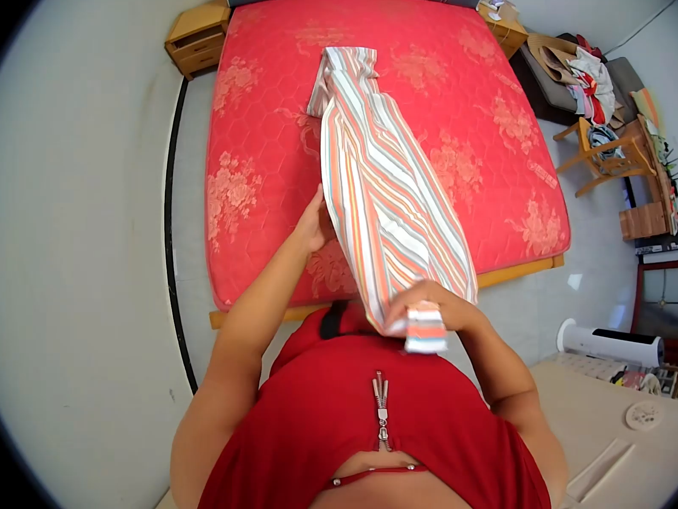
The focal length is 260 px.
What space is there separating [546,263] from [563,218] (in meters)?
0.27

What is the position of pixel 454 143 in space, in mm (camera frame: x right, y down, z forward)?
(516, -500, 1025)

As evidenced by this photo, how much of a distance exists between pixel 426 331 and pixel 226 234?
2.883 feet

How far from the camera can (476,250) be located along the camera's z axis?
1.00 metres

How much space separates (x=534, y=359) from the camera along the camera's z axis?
1493 millimetres

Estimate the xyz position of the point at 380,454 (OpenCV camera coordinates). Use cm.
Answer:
(3.1, 17.7, 17.9)

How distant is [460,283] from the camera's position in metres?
0.90

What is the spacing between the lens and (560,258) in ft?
3.34

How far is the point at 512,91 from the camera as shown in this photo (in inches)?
40.87

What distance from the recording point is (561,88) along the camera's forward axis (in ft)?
3.89

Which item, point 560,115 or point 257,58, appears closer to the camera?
point 257,58

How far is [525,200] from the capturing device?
3.308 feet

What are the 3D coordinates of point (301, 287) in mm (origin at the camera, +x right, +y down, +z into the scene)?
(-138, 120, 945)

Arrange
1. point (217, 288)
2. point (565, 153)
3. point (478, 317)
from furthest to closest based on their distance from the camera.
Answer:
1. point (565, 153)
2. point (217, 288)
3. point (478, 317)

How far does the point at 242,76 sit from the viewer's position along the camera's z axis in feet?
3.27

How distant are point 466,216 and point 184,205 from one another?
1.65 metres

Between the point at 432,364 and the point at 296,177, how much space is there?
863mm

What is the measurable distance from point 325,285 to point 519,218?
0.92 m

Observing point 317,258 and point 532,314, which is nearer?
point 317,258

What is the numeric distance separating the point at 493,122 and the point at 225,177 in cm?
130.0

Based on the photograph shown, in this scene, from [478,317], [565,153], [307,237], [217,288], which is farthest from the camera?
[565,153]

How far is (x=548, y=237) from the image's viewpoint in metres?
0.99

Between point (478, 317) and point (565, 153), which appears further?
point (565, 153)
